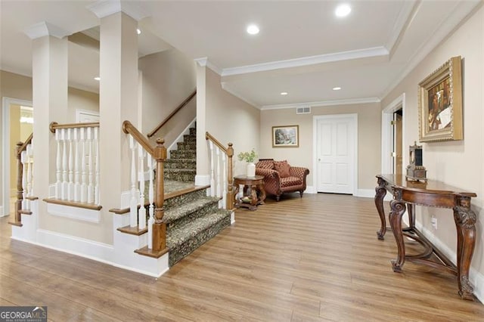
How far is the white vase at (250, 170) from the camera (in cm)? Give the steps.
Opposite edges: (250, 162), (250, 177)
Real size ≈ 30.1 cm
Size in the image = 177 - 162 = 15 px
Focal length ≈ 230 px
Depth = focal length · real size / size in the image = 230 · 30.1 / 15 = 461.5 cm
